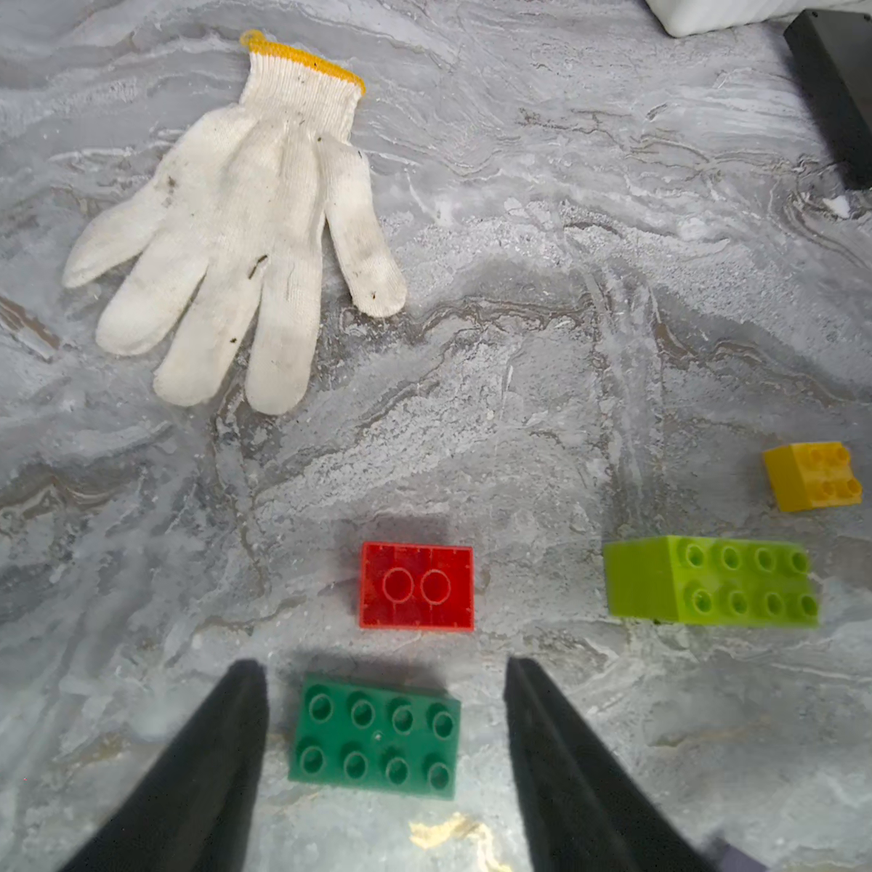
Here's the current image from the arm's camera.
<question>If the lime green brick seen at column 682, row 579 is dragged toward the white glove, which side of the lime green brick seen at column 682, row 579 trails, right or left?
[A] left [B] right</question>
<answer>B</answer>
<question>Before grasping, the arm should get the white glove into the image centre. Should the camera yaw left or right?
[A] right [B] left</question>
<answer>B</answer>
